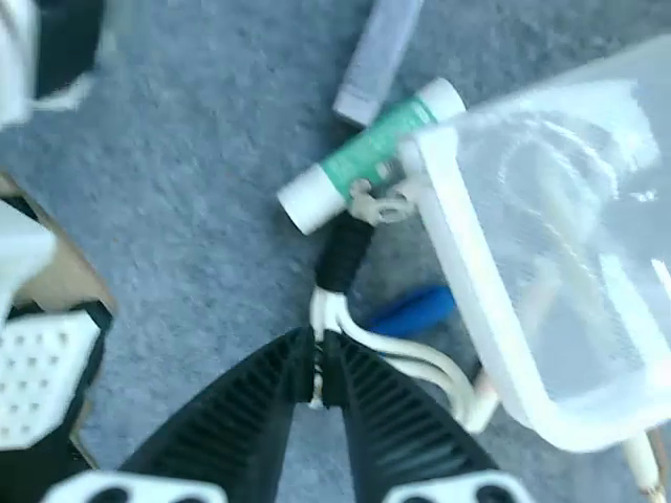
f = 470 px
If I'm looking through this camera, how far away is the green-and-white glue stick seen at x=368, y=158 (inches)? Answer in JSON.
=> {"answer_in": 7.6}
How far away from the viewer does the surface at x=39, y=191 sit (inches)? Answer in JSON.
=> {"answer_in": 8.1}
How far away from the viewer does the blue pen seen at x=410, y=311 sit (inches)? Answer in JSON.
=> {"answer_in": 8.1}
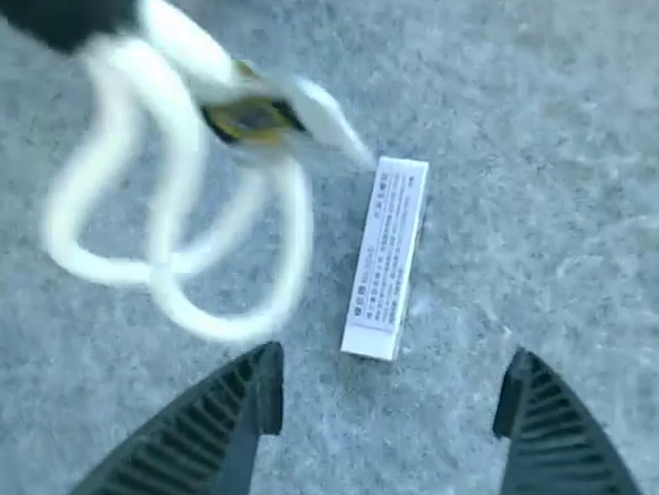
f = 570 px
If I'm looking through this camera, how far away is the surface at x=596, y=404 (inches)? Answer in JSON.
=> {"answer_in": 6.5}
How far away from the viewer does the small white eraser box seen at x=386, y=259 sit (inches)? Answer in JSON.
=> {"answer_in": 6.7}
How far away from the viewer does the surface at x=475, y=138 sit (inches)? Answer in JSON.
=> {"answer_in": 7.5}
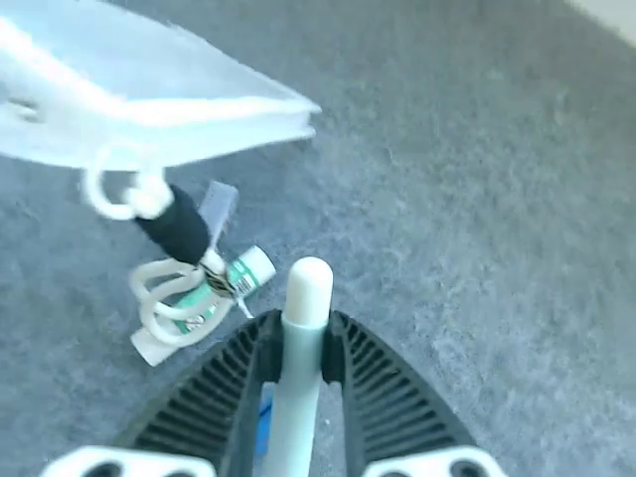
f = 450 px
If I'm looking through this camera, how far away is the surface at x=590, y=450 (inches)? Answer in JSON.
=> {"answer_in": 9.7}
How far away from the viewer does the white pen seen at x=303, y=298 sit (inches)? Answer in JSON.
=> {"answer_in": 4.6}
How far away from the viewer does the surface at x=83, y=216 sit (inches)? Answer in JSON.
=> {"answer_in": 10.6}
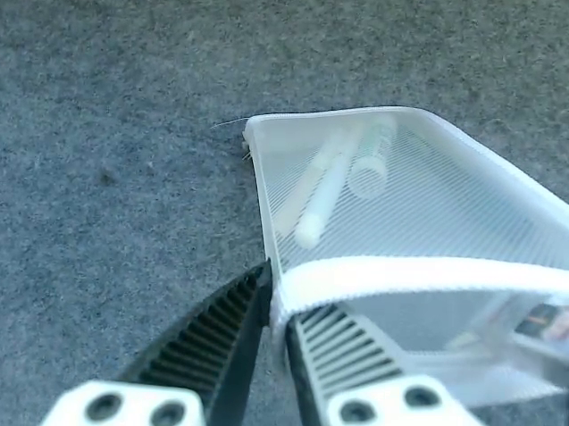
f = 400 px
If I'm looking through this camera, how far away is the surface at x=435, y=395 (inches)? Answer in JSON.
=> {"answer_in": 3.0}
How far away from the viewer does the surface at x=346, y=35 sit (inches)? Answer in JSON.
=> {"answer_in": 12.2}
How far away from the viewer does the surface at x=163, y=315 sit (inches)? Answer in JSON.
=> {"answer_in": 10.5}
